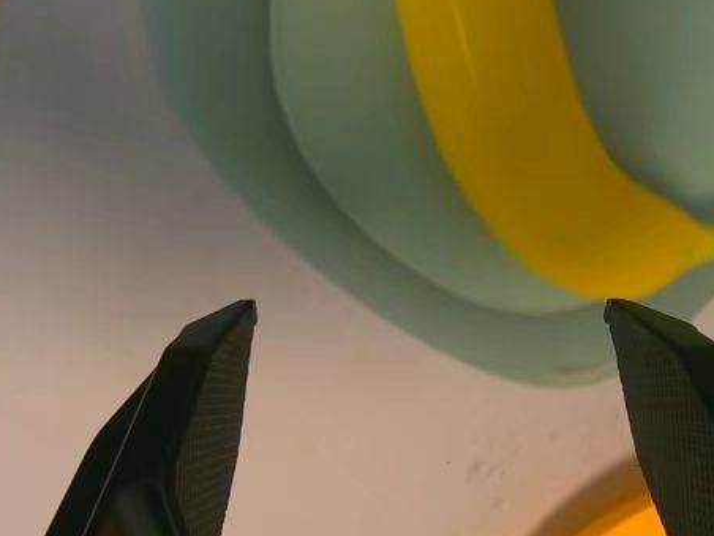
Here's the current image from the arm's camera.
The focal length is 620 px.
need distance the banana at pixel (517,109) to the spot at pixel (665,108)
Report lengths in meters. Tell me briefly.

Roughly 0.058 m in a straight line.

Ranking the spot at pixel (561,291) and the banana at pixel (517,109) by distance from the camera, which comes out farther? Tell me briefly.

The spot at pixel (561,291) is more distant.

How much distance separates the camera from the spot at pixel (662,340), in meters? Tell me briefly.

The camera is 0.103 m from the spot at pixel (662,340).

